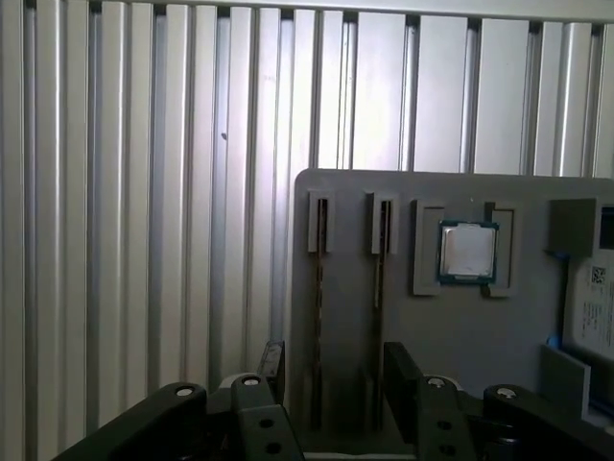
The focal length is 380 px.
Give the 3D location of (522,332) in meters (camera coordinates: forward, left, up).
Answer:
(0.239, -0.137, -0.062)

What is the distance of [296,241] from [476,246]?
10.7cm

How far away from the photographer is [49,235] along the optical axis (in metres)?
0.239

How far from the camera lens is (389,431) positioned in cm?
24.3

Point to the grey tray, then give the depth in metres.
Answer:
(479, 331), 0.239 metres

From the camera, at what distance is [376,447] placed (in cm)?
24.2

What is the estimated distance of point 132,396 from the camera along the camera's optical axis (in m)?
0.245

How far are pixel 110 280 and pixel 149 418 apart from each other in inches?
6.95

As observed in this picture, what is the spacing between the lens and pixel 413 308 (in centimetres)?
23.7

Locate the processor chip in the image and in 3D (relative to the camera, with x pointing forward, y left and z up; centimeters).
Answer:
(468, 252), at (22.4, -9.5, -1.0)

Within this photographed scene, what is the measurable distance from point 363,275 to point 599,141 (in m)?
0.176

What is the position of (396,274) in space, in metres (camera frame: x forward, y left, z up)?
(0.235, -0.055, -0.024)

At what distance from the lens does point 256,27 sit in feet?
0.771

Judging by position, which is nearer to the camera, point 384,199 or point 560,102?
point 384,199

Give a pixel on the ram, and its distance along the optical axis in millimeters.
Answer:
(318,307), 235 millimeters

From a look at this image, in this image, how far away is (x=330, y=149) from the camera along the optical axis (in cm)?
23.9

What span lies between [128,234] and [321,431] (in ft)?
0.578

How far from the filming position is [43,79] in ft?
0.768

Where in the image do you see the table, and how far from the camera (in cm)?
[143, 192], 23.9 cm

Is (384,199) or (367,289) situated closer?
(384,199)
